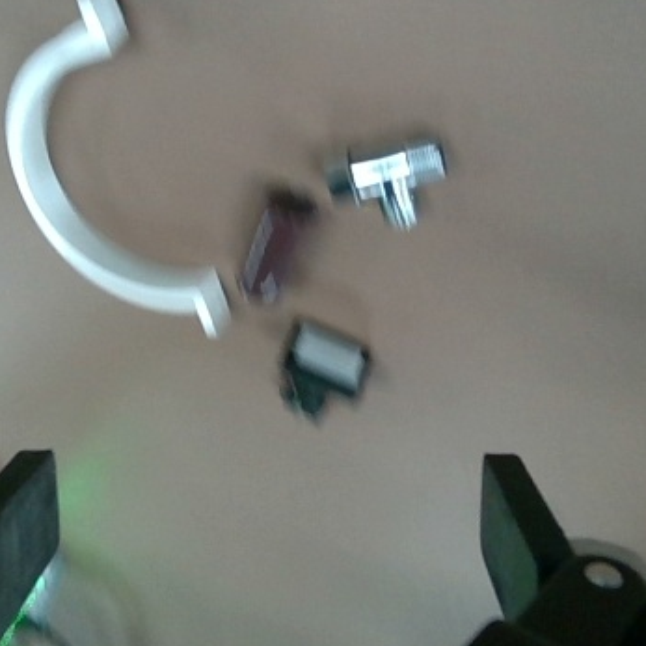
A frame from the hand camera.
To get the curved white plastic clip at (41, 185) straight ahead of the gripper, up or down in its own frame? up
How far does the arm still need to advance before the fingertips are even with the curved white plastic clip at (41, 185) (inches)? 10.1 in
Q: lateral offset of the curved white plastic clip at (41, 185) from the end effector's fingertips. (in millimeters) 148 mm to the left
